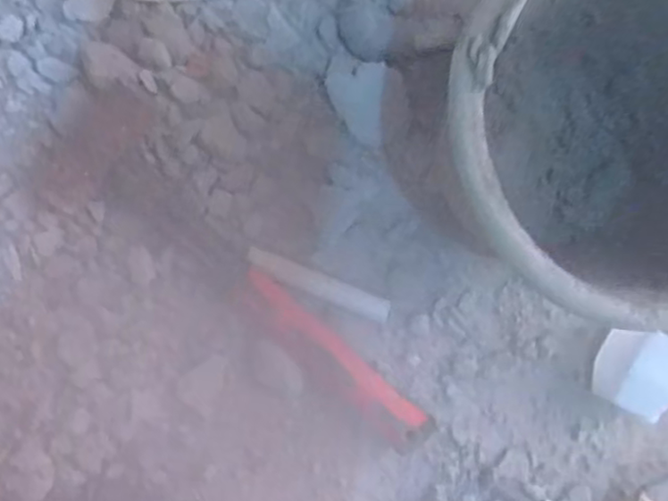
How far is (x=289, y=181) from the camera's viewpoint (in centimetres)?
58.4

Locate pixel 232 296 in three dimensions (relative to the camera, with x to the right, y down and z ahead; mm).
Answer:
(-84, 39, 570)

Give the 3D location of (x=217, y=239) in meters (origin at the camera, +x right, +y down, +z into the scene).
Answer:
(-0.095, -0.008, 0.563)

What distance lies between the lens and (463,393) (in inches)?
23.72

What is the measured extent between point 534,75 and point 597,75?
0.050m

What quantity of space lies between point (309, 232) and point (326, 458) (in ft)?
0.622

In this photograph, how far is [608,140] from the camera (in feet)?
1.996

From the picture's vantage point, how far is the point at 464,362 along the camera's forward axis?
60.6 centimetres

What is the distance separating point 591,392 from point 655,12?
298 millimetres

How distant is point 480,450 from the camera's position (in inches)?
23.67

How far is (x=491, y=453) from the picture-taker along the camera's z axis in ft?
1.971

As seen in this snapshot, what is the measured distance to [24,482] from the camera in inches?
20.01

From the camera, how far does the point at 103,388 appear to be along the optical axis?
0.541 metres

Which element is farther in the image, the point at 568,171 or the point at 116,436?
the point at 568,171

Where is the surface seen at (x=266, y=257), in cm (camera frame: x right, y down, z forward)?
(-5.6, 0.7, 57.2)

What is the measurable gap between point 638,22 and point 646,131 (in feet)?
0.297

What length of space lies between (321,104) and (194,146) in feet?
0.361

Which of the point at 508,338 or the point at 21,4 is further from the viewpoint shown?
the point at 508,338

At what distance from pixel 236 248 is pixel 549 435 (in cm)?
31.2

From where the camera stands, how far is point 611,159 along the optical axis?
60.8 centimetres

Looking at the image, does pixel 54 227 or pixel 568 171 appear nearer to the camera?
pixel 54 227
